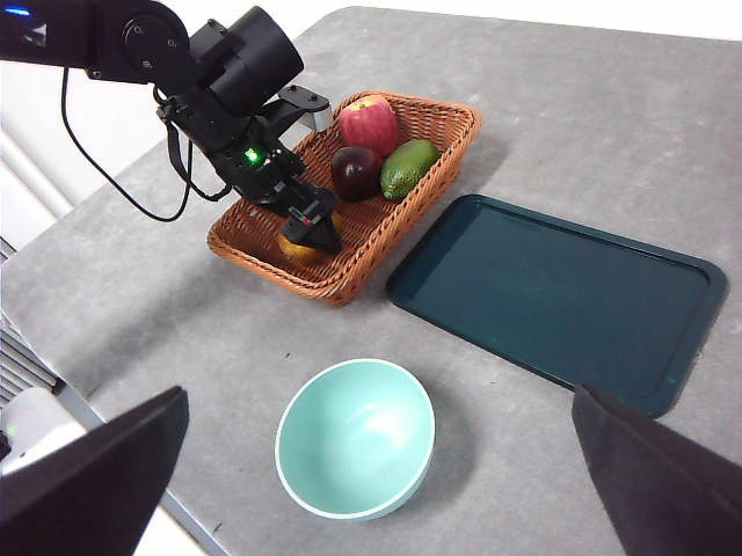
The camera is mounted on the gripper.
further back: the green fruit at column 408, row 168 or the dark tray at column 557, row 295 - the green fruit
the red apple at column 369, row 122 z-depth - 59.6 cm
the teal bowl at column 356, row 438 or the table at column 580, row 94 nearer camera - the teal bowl
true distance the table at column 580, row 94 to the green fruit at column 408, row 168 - 26.7 cm
